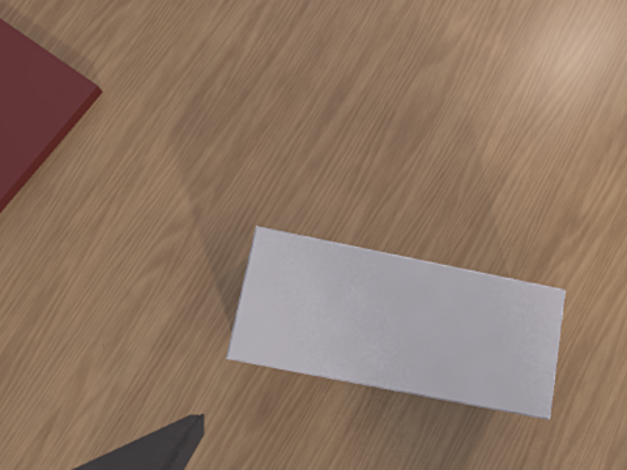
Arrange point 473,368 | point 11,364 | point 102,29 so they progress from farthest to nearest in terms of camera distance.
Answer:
point 102,29 → point 11,364 → point 473,368

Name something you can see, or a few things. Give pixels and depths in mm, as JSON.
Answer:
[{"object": "box", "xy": [397, 324], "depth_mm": 248}]

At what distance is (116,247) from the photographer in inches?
12.25

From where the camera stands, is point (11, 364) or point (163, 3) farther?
point (163, 3)

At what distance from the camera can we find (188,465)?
294 mm

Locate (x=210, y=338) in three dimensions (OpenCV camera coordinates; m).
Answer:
(-0.054, 0.055, 0.305)

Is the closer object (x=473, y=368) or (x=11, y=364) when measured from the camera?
(x=473, y=368)

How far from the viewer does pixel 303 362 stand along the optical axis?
244mm

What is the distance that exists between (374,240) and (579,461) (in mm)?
164

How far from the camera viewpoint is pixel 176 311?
307 millimetres

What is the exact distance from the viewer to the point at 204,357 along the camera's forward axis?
30.4 cm

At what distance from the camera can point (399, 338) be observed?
247mm

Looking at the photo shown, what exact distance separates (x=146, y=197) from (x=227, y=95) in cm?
7.3

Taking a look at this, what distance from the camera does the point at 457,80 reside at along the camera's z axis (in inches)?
13.22

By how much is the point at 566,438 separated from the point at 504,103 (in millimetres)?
193

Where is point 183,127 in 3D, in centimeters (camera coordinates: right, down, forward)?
(-7.2, -6.0, 32.4)

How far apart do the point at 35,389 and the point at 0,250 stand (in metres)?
0.07

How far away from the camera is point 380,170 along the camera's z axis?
324 mm
